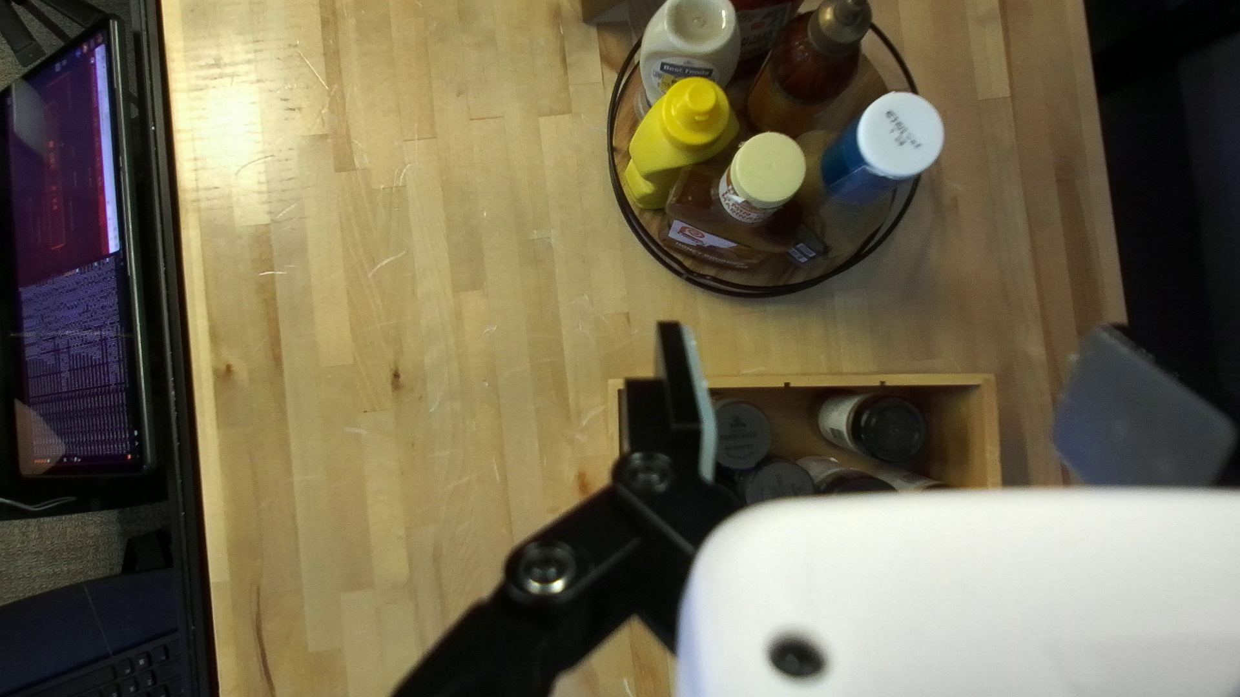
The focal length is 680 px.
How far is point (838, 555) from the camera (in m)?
0.083
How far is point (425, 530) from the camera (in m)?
0.542
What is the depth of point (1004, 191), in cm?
56.1
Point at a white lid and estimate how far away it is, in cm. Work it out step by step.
Position in the image: (901, 122)
Opposite edges: (869, 165), (930, 104)
Span in the image = √((930 - 869)² + (165 - 104)²) = 86 px
Real span ≈ 4.2 cm
Depth = focal length · real span / span in the image = 680 · 4.2 / 86 = 33.2 cm
